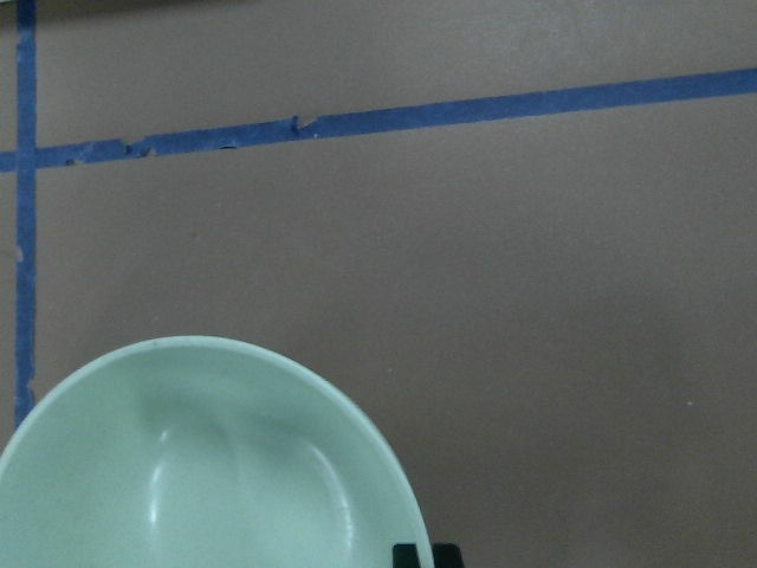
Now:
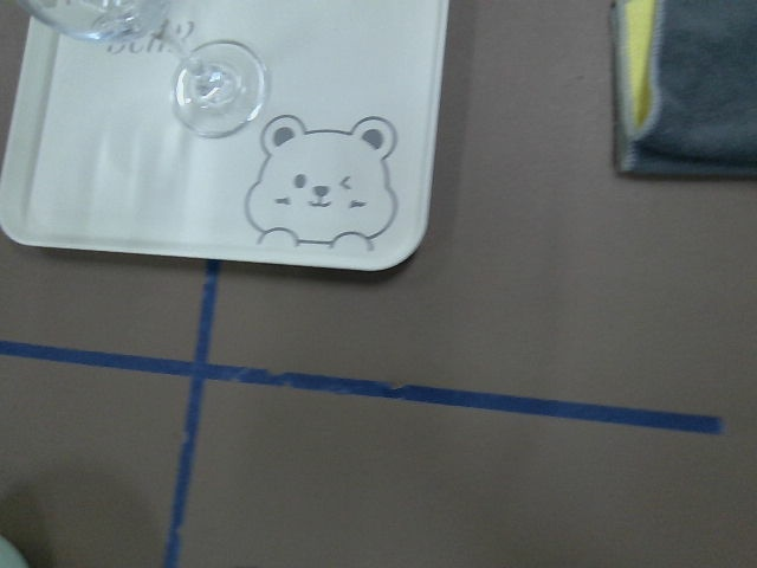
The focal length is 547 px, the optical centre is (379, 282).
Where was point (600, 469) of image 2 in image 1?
[610, 171]
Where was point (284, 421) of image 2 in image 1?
[155, 204]
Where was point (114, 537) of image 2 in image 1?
out of view
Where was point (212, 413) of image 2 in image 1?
[52, 215]
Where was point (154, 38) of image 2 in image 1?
out of view
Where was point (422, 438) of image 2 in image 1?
[353, 184]
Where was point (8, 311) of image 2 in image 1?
out of view
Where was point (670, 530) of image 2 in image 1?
[722, 235]
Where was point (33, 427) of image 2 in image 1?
out of view
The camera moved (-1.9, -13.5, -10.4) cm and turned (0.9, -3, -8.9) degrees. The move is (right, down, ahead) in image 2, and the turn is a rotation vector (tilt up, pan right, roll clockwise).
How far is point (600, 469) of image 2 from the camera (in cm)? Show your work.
Same point in image 1: (610, 171)
Lens distortion: small
Corrected for the turn = (610, 171) rotated by (-0.9, 3, 8.9) degrees = (658, 217)
Shift in y = 217 − 469 = -252 px
Pixels from centre = 217 − 282 = -65 px
Depth = (focal length × move down − pixels from centre × move ahead) ÷ shift = (547 × (-13.5) − (-65) × (-10.4)) ÷ (-252) = (-7384.5 − 676) ÷ (-252) = -8060.5 ÷ (-252) = 32.0 cm
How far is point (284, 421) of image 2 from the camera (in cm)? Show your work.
Same point in image 1: (155, 204)
Lens distortion: small
Corrected for the turn = (155, 204) rotated by (-0.9, 3, 8.9) degrees = (202, 183)
Shift in y = 183 − 421 = -238 px
Pixels from centre = 183 − 282 = -99 px
Depth = (focal length × move down − pixels from centre × move ahead) ÷ shift = (547 × (-13.5) − (-99) × (-10.4)) ÷ (-238) = (-7384.5 − 1029.6) ÷ (-238) = -8414.1 ÷ (-238) = 35.4 cm
